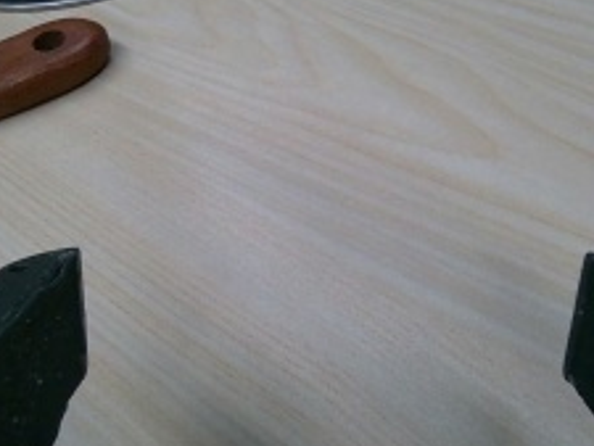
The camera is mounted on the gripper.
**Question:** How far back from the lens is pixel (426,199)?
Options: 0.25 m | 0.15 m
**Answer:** 0.15 m

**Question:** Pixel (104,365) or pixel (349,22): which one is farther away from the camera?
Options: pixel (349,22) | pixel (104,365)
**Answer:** pixel (349,22)

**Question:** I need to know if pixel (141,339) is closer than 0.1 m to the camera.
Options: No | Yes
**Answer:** No

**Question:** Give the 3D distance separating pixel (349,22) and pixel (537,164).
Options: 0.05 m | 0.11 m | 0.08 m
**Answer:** 0.08 m

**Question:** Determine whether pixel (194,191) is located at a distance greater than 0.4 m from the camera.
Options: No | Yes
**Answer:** No

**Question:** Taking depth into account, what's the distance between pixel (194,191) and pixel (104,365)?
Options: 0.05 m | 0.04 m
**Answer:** 0.05 m

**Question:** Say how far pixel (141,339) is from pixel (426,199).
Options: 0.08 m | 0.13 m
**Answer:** 0.08 m

